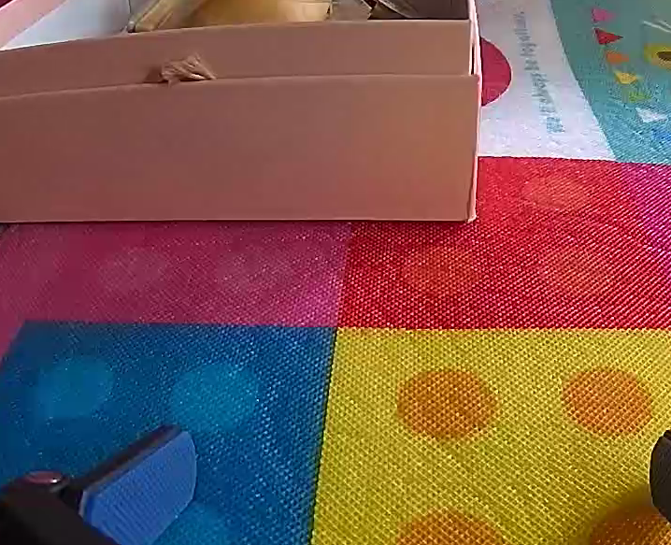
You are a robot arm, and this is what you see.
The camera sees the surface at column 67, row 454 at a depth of 16.6 centimetres.
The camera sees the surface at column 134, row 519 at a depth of 11.1 centimetres.
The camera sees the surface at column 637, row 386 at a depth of 17.1 centimetres.
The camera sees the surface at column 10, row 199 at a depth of 24.1 centimetres.
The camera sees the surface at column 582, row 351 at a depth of 18.3 centimetres.
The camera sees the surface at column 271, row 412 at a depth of 17.4 centimetres.
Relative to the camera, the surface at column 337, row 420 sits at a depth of 17.1 centimetres.
